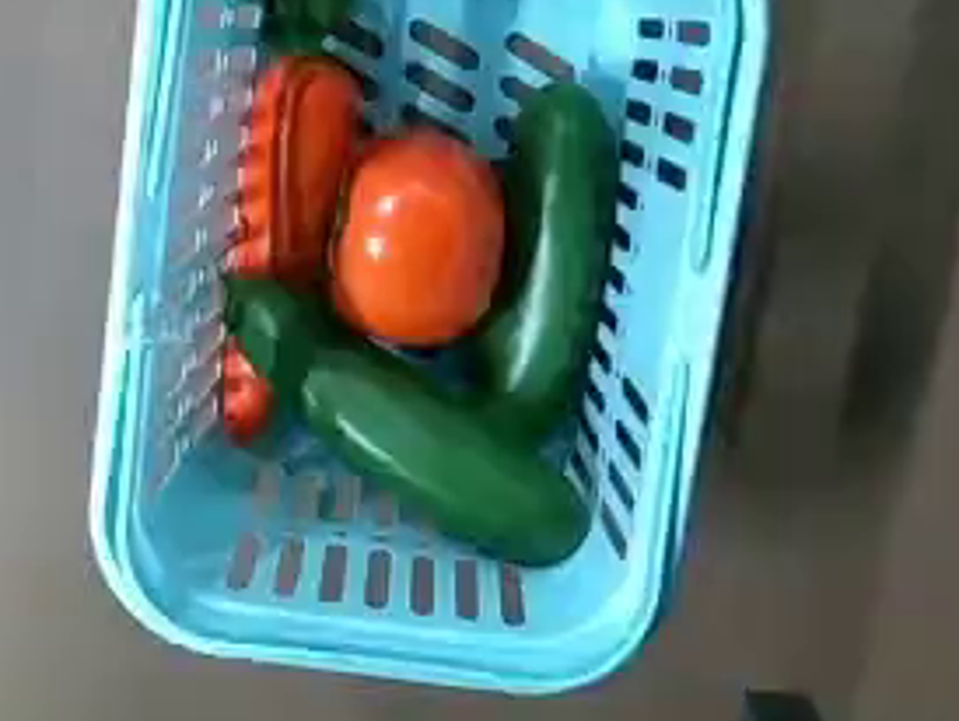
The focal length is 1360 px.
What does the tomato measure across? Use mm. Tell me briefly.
Around 65 millimeters across.
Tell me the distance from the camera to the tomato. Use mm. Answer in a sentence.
The tomato sits about 514 millimeters away.
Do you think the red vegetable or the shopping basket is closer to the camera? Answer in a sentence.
The shopping basket is in front.
